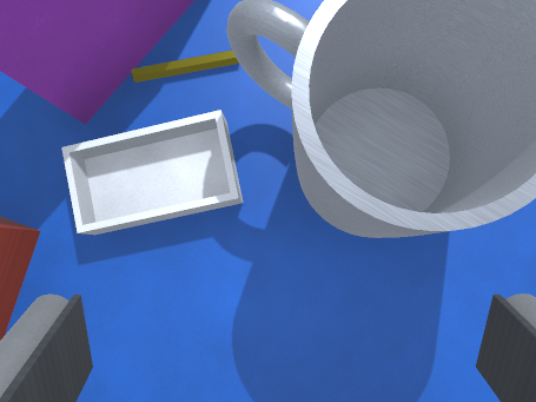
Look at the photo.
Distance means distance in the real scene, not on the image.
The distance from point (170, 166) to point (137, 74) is 44 mm.
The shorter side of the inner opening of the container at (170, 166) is 32 mm.
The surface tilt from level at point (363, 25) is 90 deg.
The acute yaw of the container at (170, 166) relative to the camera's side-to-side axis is 12 deg.
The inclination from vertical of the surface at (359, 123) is 90 deg.
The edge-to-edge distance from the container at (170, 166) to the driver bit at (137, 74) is 24 mm.
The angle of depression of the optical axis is 82 deg.
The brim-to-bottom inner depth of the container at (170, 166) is 14 mm.
